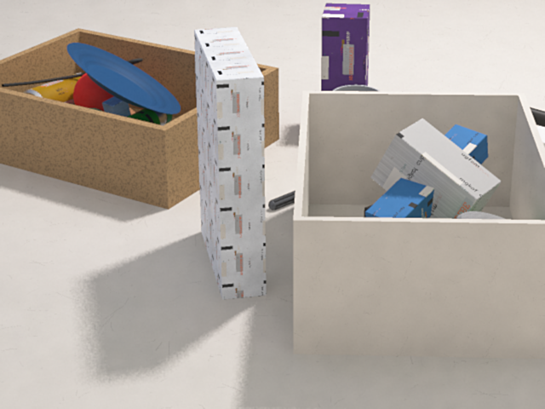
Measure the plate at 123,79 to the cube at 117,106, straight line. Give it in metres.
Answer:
0.08
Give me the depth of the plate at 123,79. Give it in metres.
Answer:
1.96
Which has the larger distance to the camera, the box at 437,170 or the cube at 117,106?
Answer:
cube
